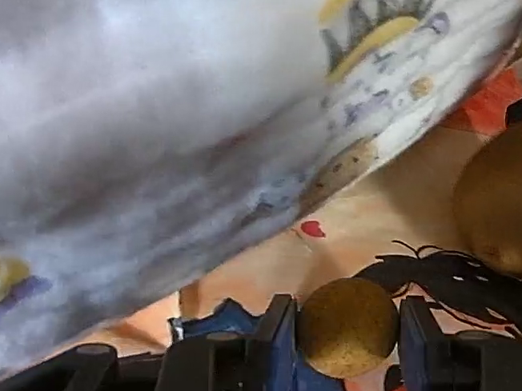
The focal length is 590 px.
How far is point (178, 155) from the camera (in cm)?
8.1
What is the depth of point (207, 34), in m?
0.074
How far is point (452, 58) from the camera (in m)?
0.143
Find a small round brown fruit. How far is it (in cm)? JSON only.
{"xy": [347, 327], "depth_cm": 14.7}
